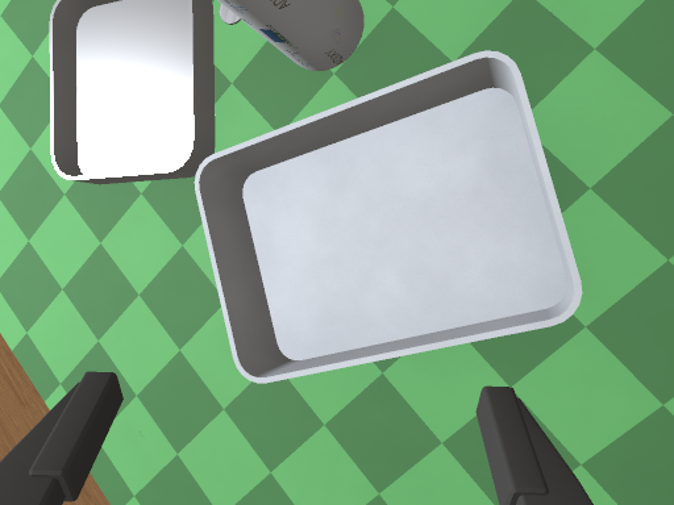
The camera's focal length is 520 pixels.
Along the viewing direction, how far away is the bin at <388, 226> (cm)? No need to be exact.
Roughly 31cm from the viewpoint.

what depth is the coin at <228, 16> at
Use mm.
I'd say 345mm.

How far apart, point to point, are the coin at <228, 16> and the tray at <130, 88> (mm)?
Somewhere around 89mm.

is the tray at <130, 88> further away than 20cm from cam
yes

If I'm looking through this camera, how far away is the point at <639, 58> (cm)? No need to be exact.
Its depth is about 26cm.

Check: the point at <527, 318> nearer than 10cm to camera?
no

